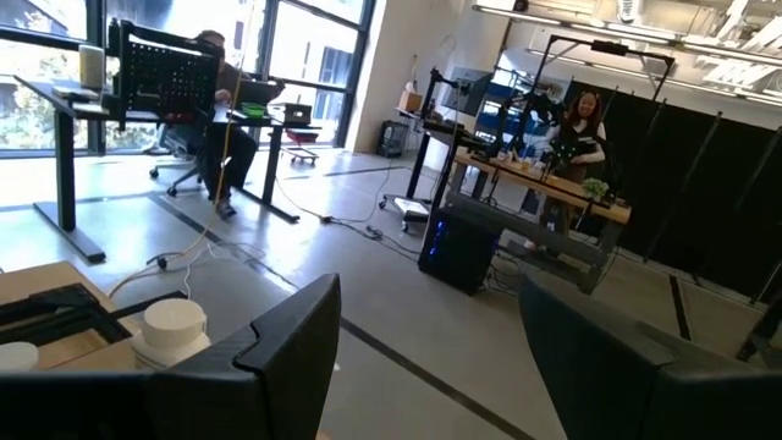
end effector to the white cap at (17,352) axial: 4 inches
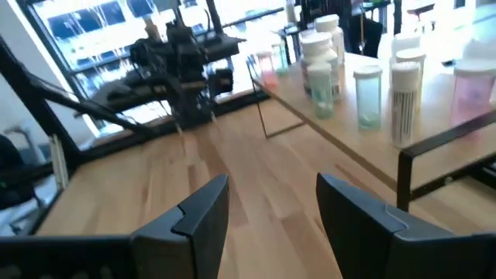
end effector to the white bottle at (326,22) axial: 15 inches
